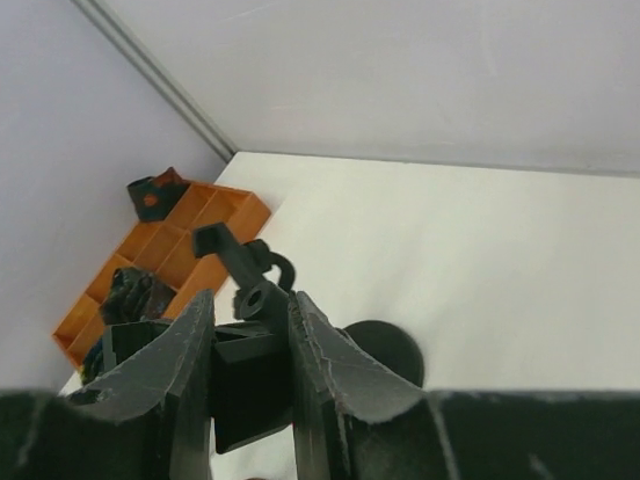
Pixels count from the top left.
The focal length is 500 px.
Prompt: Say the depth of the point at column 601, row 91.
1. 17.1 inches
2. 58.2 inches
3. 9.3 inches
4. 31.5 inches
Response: 1.

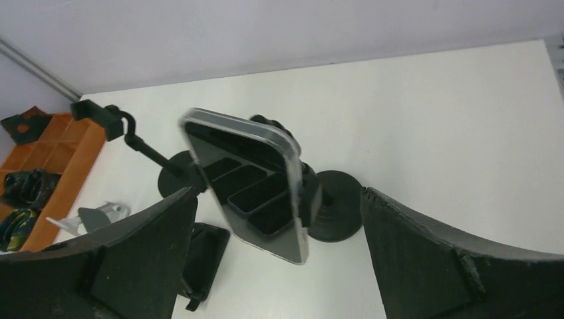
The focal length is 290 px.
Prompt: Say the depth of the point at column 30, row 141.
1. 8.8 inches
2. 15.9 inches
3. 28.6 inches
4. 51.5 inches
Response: 3.

